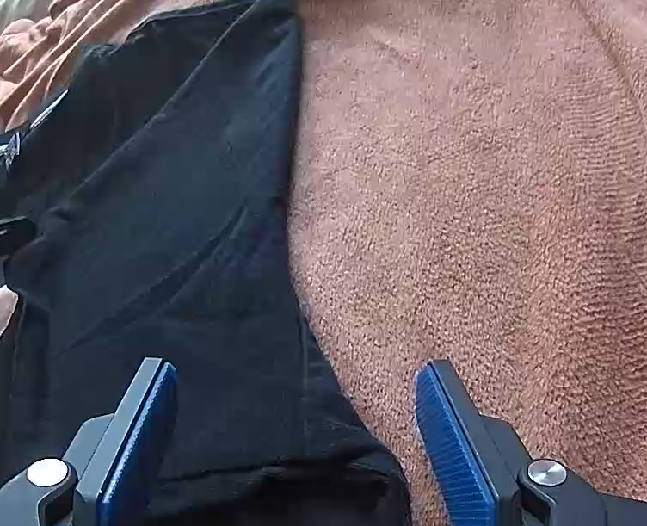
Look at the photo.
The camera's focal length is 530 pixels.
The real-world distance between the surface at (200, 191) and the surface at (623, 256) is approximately 17.3cm.
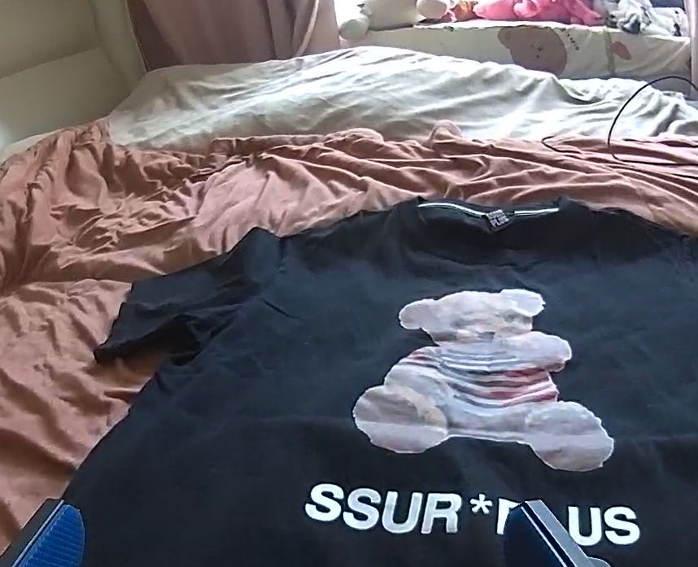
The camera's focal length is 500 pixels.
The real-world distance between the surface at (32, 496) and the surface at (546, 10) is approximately 178.9cm.
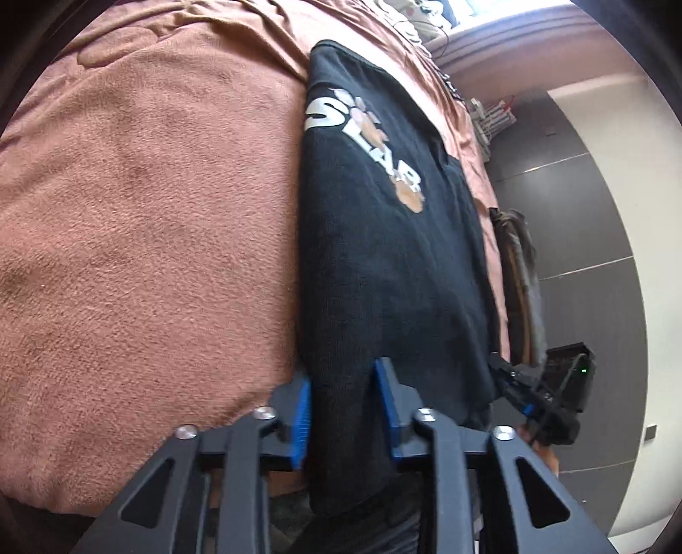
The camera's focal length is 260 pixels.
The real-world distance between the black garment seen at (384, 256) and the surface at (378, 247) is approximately 0.6cm.
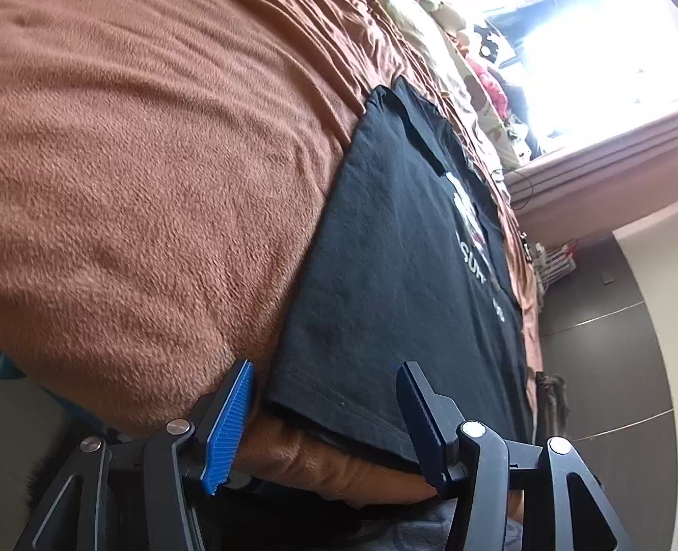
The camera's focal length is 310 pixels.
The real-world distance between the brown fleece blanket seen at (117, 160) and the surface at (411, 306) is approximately 18.9cm.
